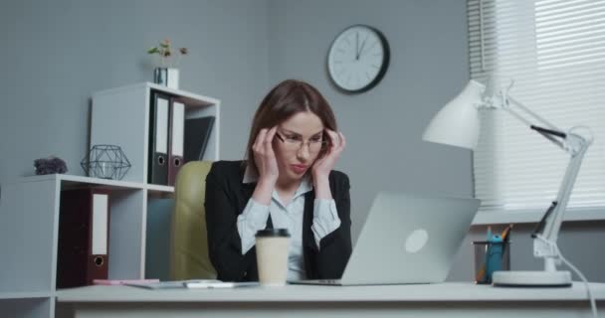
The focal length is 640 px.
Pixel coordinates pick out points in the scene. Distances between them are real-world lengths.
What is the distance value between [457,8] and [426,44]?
0.23 metres

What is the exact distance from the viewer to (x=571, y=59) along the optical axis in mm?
2934

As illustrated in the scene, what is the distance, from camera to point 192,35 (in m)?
3.35

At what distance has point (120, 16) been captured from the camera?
9.64ft

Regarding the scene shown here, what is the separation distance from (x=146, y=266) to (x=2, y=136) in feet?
2.48

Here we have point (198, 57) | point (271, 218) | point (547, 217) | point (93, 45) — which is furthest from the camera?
point (198, 57)

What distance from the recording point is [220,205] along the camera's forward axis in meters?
1.71

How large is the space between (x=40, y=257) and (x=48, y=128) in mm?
627

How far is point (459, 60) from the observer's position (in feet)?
10.6

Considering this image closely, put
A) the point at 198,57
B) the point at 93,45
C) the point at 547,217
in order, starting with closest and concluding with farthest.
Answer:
the point at 547,217 → the point at 93,45 → the point at 198,57

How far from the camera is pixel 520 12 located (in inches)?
122

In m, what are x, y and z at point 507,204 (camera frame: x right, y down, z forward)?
(0.97, 0.21, 3.01)

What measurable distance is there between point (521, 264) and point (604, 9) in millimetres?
1213

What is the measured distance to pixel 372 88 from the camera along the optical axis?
347cm

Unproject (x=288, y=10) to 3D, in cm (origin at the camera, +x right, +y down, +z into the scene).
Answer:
(-9, -90, 387)

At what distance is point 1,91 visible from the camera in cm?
240

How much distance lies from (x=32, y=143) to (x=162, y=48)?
764 millimetres

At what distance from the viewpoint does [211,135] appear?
2.96 m

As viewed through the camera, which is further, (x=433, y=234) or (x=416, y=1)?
(x=416, y=1)

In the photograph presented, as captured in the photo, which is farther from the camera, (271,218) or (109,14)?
(109,14)

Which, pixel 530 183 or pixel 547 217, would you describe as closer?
pixel 547 217

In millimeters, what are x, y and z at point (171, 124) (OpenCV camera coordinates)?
(-558, -146, 2730)

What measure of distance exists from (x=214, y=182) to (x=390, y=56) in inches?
75.0
